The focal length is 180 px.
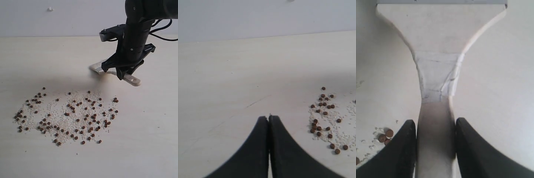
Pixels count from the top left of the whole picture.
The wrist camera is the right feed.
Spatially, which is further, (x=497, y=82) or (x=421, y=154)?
(x=497, y=82)

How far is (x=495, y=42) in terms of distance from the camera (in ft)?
0.56

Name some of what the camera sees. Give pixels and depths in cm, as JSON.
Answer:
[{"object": "pale wooden handle", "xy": [438, 48], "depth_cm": 9.9}]

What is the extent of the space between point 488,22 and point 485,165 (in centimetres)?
7.1

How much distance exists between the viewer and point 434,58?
0.10m

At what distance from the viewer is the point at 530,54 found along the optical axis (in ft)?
0.58

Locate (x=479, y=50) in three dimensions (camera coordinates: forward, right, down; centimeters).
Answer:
(17.0, 3.1, -3.5)

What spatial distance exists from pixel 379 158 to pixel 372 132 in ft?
0.40

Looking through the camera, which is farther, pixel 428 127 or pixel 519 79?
pixel 519 79

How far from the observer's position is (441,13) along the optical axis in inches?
3.77

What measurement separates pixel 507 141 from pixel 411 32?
0.15 meters

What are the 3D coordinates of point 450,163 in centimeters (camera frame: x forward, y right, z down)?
(10.4, 0.3, 4.1)

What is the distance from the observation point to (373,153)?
0.19 metres

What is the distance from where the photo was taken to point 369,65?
0.536 feet

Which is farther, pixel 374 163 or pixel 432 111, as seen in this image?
pixel 432 111

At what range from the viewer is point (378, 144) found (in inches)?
7.24

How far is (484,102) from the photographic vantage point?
0.18 meters

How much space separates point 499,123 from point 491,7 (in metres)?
0.12
